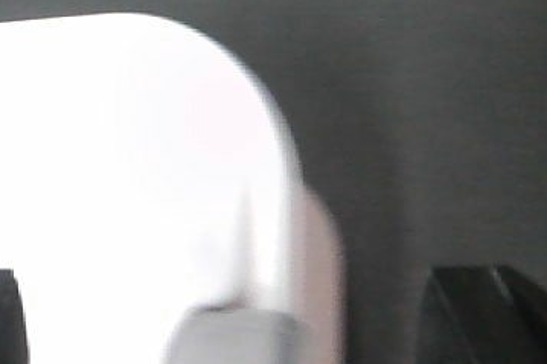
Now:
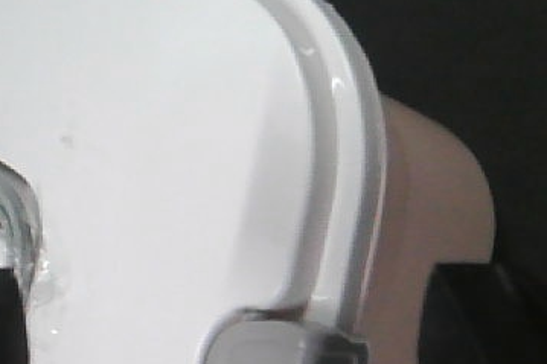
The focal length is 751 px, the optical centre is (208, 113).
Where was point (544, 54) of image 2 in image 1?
[355, 106]
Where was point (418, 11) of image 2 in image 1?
hidden
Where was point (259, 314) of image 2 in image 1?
[211, 311]
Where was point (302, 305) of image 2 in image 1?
[248, 296]
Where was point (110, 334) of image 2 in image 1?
out of view
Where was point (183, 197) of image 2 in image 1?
[116, 223]
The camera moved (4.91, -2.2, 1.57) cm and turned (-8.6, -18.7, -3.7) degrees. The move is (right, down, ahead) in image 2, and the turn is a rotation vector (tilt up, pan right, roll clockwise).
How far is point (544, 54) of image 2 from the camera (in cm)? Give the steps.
In image 1: (355, 106)
Lens distortion: small
Without the rotation = (355, 106) rotated by (8.6, 18.7, 3.7) degrees = (646, 3)
Disparity in x = 646 - 544 = 102 px
Pixels from centre = 646 - 208 = 438 px
Depth = (focal length * move right - pixels from centre * move ahead) / disparity = (751 * 4.91 - 438 * 1.57) / 102 = (3687.41 - 687.66) / 102 = 2999.75 / 102 = 29.4 cm
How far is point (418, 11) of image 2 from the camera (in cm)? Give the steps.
In image 1: hidden, so can't triangulate
Depth: about 32.9 cm
